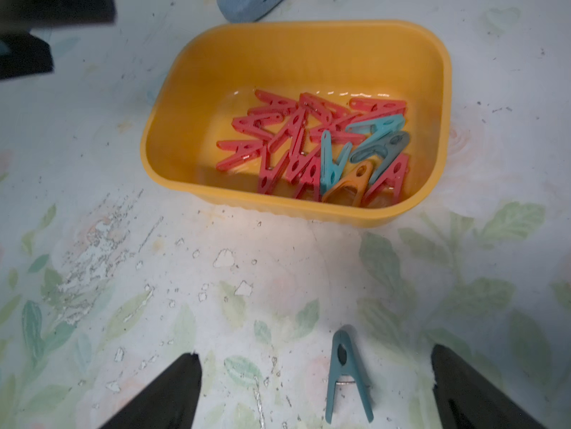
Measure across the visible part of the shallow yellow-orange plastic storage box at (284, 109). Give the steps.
Actual span ≈ 24.7 cm
Edge pixels: (160, 90), (448, 134)
Apparent span = √((448 - 160)² + (134 - 90)²) = 291 px
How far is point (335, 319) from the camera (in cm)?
20.6
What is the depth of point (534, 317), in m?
0.184
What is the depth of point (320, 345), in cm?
20.1
